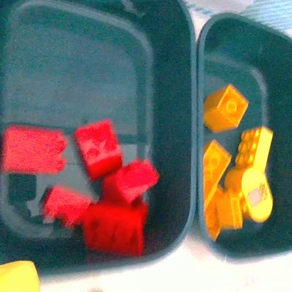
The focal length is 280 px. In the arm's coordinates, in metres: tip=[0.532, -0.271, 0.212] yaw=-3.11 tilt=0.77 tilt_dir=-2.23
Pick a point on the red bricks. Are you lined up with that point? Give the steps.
Red bricks: pixel (105, 191)
Where the gripper would land, going straight down: (70, 230)
Error right in the picture: about 0.026 m
Error up in the picture: about 0.034 m
Picture right, in the arm's axes = (cos(yaw), sin(yaw)) = (cos(-3.11), sin(-3.11)) = (-1.000, -0.032)
Picture up, in the arm's axes = (-sin(yaw), cos(yaw)) = (0.032, -1.000)
Move = error right * picture right + error up * picture up = 0.026 * (-1.000, -0.032) + 0.034 * (0.032, -1.000) = (-0.025, -0.035) m
New position = tip + move = (0.532, -0.271) + (-0.025, -0.035) = (0.507, -0.306) m
Distance to move = sqrt((-0.025)^2 + (-0.035)^2) = 0.043 m
Lined up (within 0.02 m)? 0.043 >= 0.02, so no
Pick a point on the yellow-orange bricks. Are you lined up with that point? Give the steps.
Yellow-orange bricks: pixel (236, 175)
Where the gripper would land, going straight down: (70, 230)
Error right in the picture: about 0.177 m
Error up in the picture: about 0.053 m
Picture right, in the arm's axes = (cos(yaw), sin(yaw)) = (cos(-3.11), sin(-3.11)) = (-1.000, -0.032)
Picture up, in the arm's axes = (-sin(yaw), cos(yaw)) = (0.032, -1.000)
Move = error right * picture right + error up * picture up = 0.177 * (-1.000, -0.032) + 0.053 * (0.032, -1.000) = (-0.175, -0.059) m
New position = tip + move = (0.532, -0.271) + (-0.175, -0.059) = (0.357, -0.330) m
Distance to move = sqrt((-0.175)^2 + (-0.059)^2) = 0.185 m
Lined up (within 0.02 m)? 0.185 >= 0.02, so no
